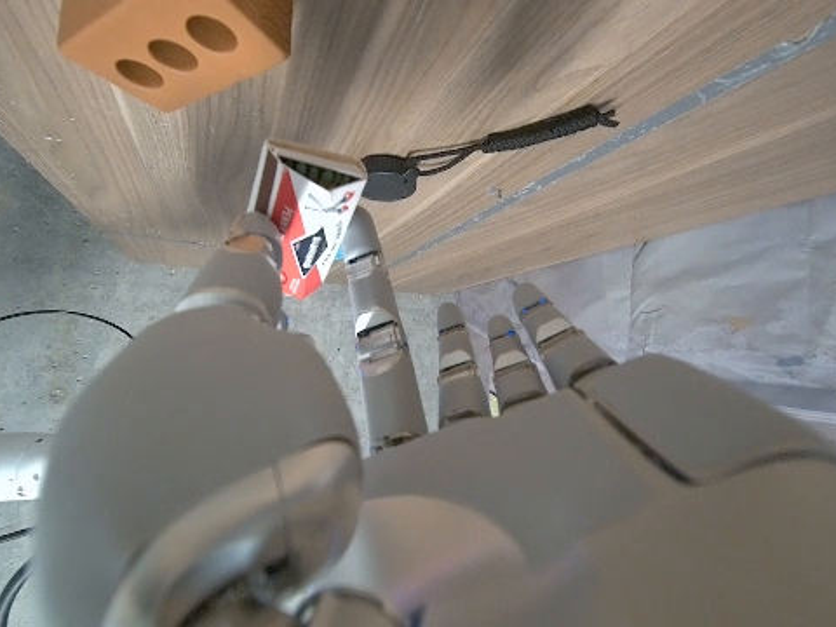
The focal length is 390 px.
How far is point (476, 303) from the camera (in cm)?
94.0
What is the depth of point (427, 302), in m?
1.094
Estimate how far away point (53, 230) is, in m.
0.768
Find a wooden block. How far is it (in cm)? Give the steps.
Location: (173, 51)
Edge pixels: (67, 55), (286, 55)
Span in pixels = 286 − 67 = 219 px
Real span ≈ 10.5 cm
Distance from the camera = focal length × real span ÷ span in pixels = 390 × 10.5 ÷ 219 = 18.7 cm
